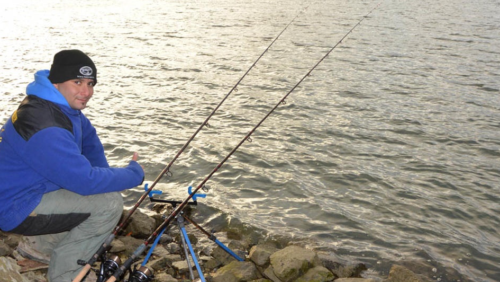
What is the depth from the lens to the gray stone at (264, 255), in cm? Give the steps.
Edges: (270, 244), (256, 265)
True size across the view ~ 29.3 cm
Size in pixels = sqrt((270 - 256)**2 + (265 - 244)**2) = 25 px
Focal length ~ 480 px
Distance from the camera = focal length * true size / size in pixels = 480 * 29.3 / 25 = 562.6 cm
